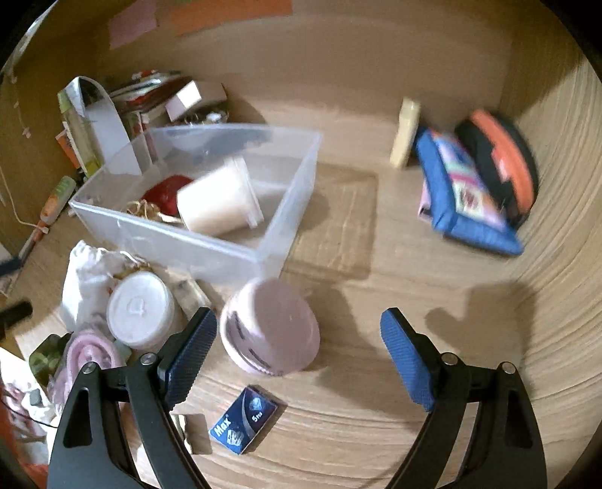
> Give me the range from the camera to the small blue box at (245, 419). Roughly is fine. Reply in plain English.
The scene depth at the small blue box at (245, 419) is 120 millimetres.
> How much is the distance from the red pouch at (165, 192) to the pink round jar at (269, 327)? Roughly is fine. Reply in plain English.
The distance of the red pouch at (165, 192) from the pink round jar at (269, 327) is about 226 millimetres.
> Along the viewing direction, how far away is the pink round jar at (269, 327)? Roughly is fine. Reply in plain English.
Judging by eye, the pink round jar at (269, 327) is 121 millimetres from the camera.
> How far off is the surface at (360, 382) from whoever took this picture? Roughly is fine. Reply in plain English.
In camera coordinates, the surface at (360, 382) has a depth of 140 millimetres.
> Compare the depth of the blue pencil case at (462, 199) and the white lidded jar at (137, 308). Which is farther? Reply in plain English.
Of the blue pencil case at (462, 199) and the white lidded jar at (137, 308), the camera is farther from the blue pencil case.
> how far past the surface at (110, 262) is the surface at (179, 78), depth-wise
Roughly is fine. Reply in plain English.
The distance from the camera to the surface at (179, 78) exceeds that to the surface at (110, 262) by 101 millimetres.
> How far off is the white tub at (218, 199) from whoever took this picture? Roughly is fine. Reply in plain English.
The depth of the white tub at (218, 199) is 178 millimetres.
